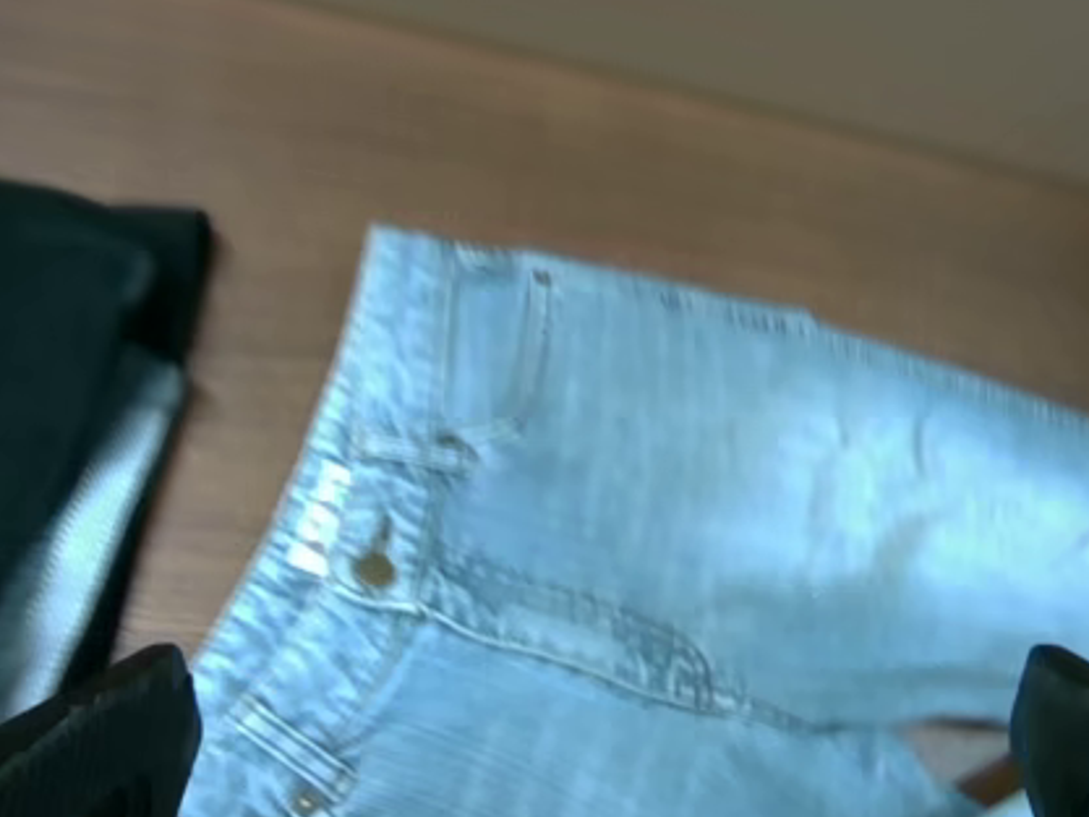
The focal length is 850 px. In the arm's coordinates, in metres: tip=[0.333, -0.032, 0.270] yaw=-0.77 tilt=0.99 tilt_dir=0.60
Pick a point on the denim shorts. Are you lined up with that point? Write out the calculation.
Denim shorts: at (682, 541)
Spot straight below the gripper: (396, 801)
Error right in the image ≈ 0.125 m
Error up in the image ≈ 0.121 m
Image right, in the arm's axes = (cos(yaw), sin(yaw)) = (cos(-0.77), sin(-0.77)) = (0.718, -0.696)
Image up, in the arm's axes = (-sin(yaw), cos(yaw)) = (0.696, 0.718)
Move = error right · image right + error up · image up = 0.125 · (0.718, -0.696) + 0.121 · (0.696, 0.718) = (0.174, 0.000) m
New position = tip + move = (0.333, -0.032) + (0.174, 0.000) = (0.507, -0.032) m
Length of the move = √(0.174² + 0.000²) = 0.174 m
Lined up (within 0.02 m)? 0.174 ≥ 0.02, so no
